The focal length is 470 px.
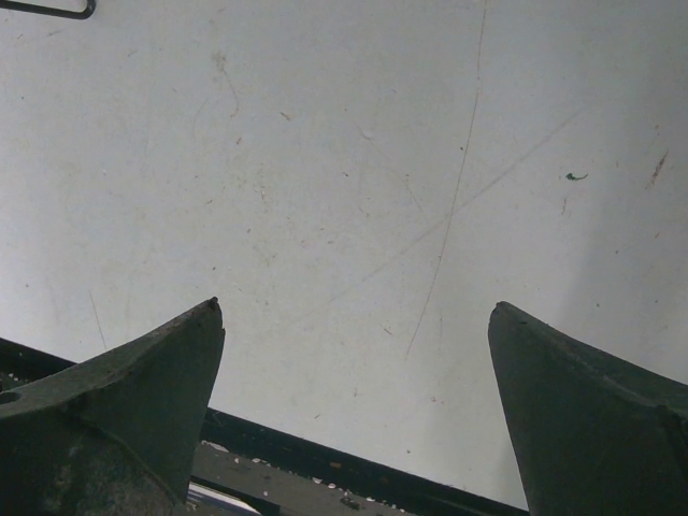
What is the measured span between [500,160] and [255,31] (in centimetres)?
17.6

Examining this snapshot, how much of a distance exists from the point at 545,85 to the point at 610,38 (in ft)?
0.135

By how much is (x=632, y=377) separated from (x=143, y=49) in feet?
1.115

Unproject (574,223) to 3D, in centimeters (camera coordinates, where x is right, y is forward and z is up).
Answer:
(14.6, 28.8, 2.2)

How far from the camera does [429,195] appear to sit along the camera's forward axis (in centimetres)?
30.3

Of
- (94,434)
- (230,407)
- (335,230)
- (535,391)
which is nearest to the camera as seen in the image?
(94,434)

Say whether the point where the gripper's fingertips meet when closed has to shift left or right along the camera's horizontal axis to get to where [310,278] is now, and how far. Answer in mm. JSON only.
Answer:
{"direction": "left", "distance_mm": 28}

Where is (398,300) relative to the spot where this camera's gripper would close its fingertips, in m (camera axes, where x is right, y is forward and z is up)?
(0.035, 0.178, -0.013)

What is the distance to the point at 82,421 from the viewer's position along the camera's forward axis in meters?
0.074

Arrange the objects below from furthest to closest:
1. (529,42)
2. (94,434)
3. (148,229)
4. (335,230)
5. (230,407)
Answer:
1. (230,407)
2. (148,229)
3. (335,230)
4. (529,42)
5. (94,434)

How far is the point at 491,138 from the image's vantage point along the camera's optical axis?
11.22 inches

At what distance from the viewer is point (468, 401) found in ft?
1.110

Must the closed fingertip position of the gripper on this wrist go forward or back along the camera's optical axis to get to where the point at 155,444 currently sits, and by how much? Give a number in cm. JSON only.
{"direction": "back", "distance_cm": 4.9}

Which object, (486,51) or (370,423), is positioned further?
(370,423)

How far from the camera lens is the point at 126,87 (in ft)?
1.068

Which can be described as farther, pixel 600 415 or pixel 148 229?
pixel 148 229

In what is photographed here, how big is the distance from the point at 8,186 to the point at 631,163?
0.447 metres

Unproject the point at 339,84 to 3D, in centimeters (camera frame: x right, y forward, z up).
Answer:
(-0.3, 29.5, 11.0)

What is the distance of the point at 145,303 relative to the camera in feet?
1.221

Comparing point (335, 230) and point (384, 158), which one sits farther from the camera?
point (335, 230)

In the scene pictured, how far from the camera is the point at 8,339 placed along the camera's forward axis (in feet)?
1.353

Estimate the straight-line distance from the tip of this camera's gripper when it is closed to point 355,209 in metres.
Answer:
0.174

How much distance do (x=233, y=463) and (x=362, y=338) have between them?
169mm

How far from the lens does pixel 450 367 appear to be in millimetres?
333

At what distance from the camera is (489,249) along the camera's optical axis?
30.4 cm

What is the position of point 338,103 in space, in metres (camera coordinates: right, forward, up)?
(-0.004, 0.299, 0.099)

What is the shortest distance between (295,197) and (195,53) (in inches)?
4.52
